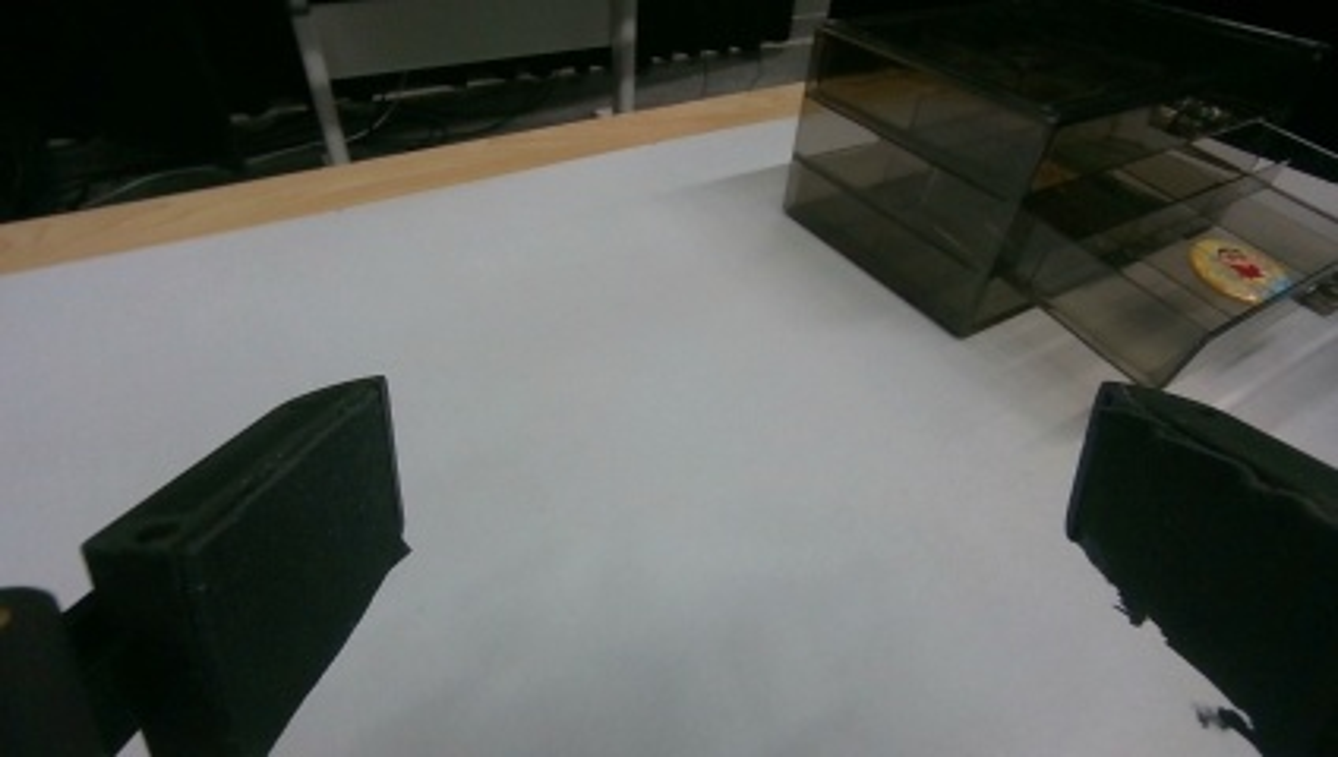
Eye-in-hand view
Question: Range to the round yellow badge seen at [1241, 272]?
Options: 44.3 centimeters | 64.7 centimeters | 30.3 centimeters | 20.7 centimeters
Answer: 30.3 centimeters

